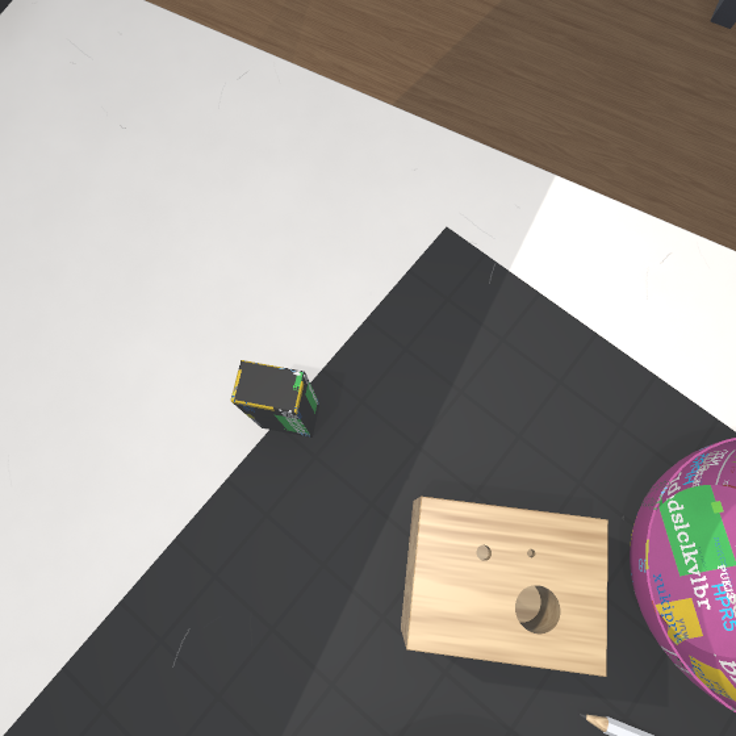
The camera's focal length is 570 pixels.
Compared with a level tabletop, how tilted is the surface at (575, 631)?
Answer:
roughly 0°
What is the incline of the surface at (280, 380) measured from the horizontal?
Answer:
roughly 0°
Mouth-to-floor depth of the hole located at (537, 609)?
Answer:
roughly 0.034 metres
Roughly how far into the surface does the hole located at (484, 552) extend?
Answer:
roughly 0.008 metres
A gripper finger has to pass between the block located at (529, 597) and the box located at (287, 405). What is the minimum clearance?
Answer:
roughly 0.075 metres
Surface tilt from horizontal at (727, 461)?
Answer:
roughly 60°
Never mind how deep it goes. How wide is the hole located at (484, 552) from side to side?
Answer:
roughly 0.008 metres
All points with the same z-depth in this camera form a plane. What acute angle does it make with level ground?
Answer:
roughly 15°
